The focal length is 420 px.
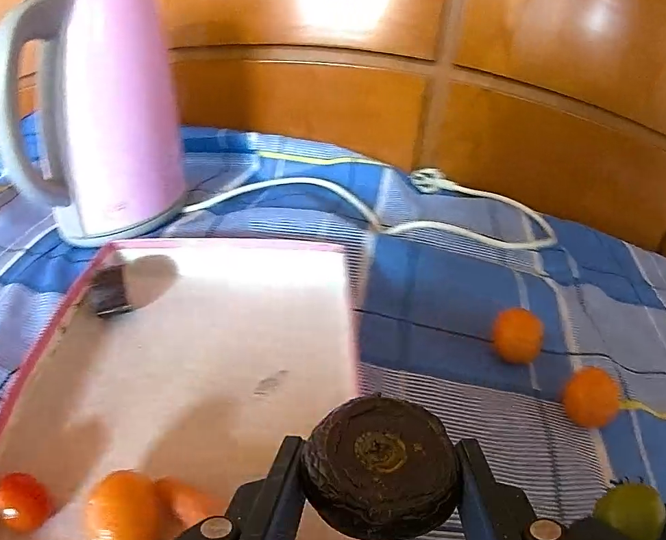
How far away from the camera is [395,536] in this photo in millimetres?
88

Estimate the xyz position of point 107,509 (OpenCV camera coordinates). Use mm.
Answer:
(-94, 90, 130)

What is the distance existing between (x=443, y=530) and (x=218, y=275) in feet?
0.772

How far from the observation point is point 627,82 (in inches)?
15.55

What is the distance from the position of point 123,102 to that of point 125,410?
0.249m

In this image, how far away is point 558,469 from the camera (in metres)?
0.195

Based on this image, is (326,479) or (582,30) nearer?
(326,479)

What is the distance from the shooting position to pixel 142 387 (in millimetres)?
220

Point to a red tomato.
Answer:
(20,501)

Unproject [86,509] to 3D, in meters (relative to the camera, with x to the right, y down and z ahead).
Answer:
(-0.106, 0.092, 0.131)

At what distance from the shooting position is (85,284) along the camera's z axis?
0.262 meters

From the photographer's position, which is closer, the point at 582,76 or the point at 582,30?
the point at 582,30

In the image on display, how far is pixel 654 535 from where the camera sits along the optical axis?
10.4 centimetres

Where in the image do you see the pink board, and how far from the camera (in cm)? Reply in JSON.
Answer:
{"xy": [218, 354], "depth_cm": 24.8}

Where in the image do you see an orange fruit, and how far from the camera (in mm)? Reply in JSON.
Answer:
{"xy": [122, 511], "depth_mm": 132}

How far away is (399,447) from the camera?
99 millimetres

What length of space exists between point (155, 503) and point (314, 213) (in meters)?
0.280

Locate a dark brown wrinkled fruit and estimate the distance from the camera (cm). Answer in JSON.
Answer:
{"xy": [381, 467], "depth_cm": 9.6}

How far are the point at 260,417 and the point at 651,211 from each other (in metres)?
0.579

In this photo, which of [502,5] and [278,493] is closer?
[278,493]

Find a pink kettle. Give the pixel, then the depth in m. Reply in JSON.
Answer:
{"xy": [99, 107], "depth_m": 0.292}

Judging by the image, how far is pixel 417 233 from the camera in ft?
1.222
